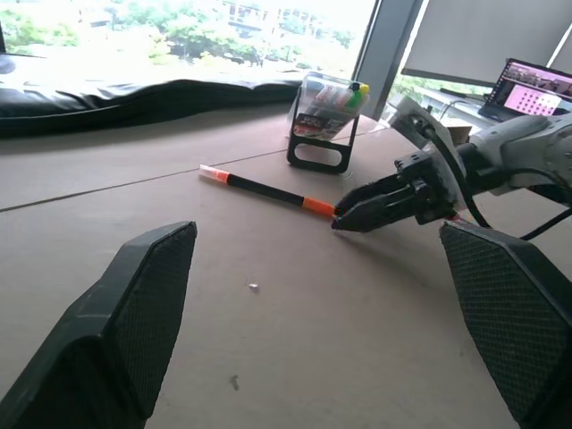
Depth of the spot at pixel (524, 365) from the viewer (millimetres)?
Maybe 67 mm.
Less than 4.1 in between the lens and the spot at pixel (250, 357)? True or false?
False
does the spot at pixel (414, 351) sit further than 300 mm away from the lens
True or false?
False
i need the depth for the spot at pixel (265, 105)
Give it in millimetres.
585 mm, roughly.
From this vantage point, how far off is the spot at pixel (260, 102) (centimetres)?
The depth is 56.6 cm.
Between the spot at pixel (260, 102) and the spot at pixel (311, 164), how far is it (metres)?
Around 0.205 m.
